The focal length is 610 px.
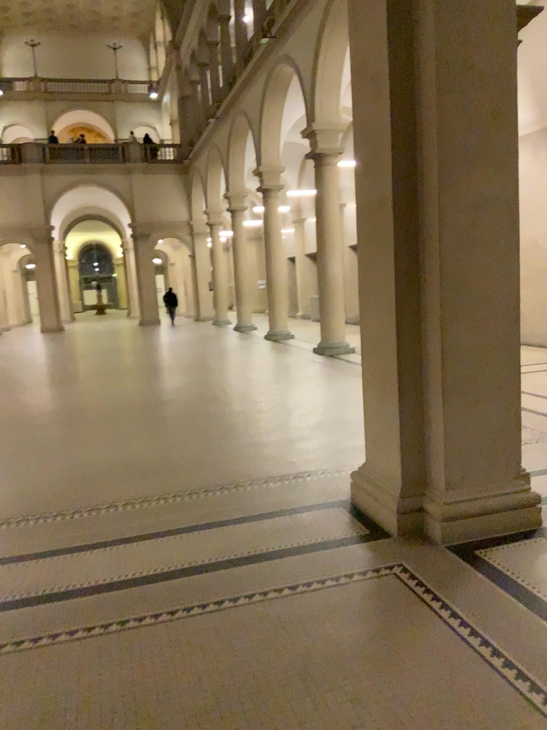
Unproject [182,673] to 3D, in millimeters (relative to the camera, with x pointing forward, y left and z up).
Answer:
(2537, 377, -1323)

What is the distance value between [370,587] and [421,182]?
232cm

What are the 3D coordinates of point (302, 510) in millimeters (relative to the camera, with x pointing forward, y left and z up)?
(4258, -209, -1078)

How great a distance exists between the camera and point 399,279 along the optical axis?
376 cm

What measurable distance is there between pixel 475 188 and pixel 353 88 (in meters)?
1.00

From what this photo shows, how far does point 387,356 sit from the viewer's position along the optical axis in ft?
12.8

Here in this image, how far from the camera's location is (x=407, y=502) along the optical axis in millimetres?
3820

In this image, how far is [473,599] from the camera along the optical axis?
298cm

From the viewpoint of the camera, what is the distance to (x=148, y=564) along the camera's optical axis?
3570 mm

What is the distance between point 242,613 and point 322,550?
0.79 m

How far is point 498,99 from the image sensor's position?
3490 mm

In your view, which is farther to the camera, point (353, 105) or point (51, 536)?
point (51, 536)

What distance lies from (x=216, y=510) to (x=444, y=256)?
233 cm

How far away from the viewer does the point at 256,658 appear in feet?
8.53

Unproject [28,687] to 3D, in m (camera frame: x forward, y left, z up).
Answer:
(2.48, 1.00, -1.35)

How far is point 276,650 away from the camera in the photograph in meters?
2.65

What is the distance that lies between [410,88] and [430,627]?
2.92 m

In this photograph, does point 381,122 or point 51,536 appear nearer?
point 381,122

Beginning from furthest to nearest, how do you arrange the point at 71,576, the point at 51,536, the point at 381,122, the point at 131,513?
1. the point at 131,513
2. the point at 51,536
3. the point at 381,122
4. the point at 71,576

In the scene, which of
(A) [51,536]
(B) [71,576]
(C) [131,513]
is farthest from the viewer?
(C) [131,513]

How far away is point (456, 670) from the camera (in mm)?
2447

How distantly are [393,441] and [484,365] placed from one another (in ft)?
2.42
